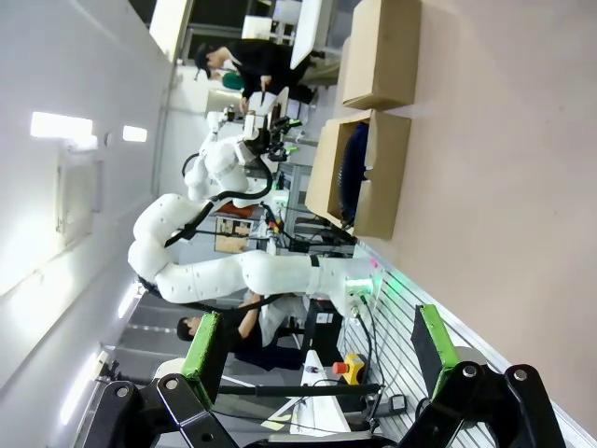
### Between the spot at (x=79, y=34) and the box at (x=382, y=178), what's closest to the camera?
the box at (x=382, y=178)

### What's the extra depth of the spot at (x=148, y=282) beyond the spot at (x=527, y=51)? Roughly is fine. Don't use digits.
sixty-one centimetres

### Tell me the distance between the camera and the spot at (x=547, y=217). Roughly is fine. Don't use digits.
thirty centimetres

